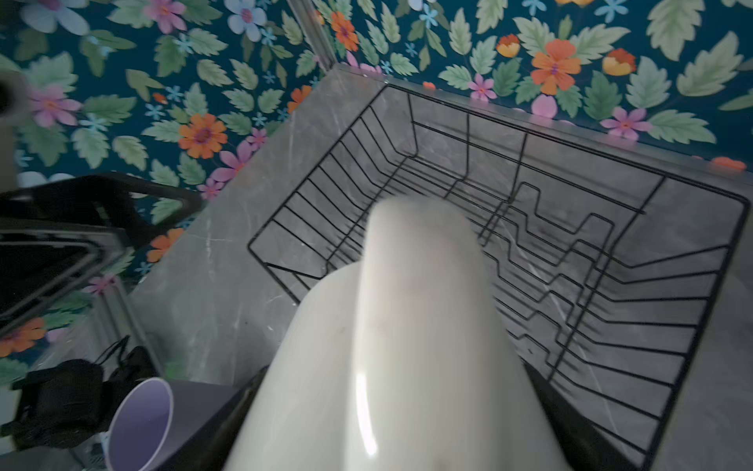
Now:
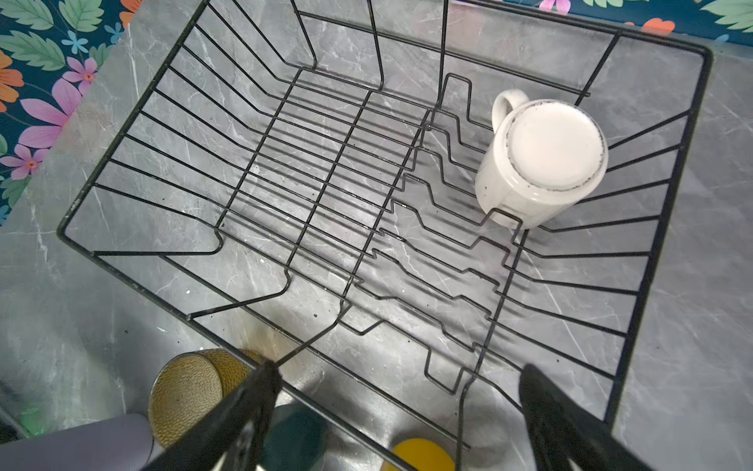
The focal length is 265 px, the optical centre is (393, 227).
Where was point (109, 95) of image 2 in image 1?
[271, 155]
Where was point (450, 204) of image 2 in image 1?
[513, 280]
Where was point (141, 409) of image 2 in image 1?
[244, 385]
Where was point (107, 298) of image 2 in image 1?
[239, 294]
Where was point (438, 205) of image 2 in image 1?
[503, 278]
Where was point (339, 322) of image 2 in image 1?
hidden
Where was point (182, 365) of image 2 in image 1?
hidden
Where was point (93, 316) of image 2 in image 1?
[228, 305]
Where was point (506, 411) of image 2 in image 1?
out of view
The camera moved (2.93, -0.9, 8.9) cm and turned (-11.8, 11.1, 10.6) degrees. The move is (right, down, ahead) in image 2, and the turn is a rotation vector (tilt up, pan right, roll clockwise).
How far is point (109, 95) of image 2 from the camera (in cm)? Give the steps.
Match in image 1: (271, 155)
Lens distortion: small, but non-square pixels can throw off triangulation
Estimated depth ≈ 43.9 cm
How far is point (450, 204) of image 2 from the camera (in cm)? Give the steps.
Match in image 1: (513, 280)
Lens distortion: small
With the camera's turn undone = (513, 280) rotated by (11.8, -11.1, -10.6) degrees = (457, 207)
Shift in x = 457 - 450 = 7 px, too small to triangulate
Estimated depth ≈ 30.7 cm
